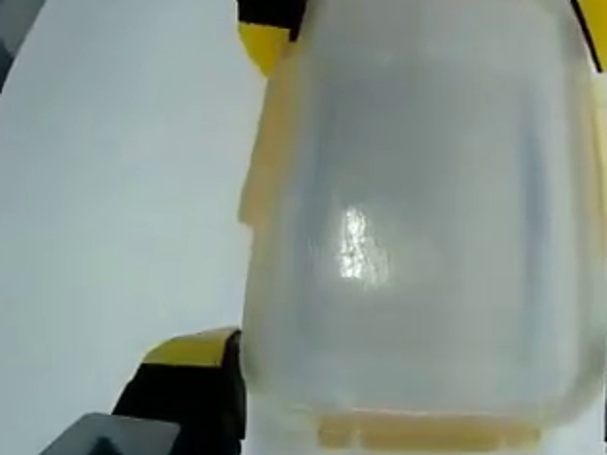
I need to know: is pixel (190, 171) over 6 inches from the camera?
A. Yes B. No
A
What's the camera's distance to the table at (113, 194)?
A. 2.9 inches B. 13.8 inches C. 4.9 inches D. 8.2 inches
D
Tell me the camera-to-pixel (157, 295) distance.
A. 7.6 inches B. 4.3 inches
A
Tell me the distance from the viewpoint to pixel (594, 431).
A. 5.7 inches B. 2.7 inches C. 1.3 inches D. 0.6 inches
A
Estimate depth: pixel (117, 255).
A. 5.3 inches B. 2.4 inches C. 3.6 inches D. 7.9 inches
D
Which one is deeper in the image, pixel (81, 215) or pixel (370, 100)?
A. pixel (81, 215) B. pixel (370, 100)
A
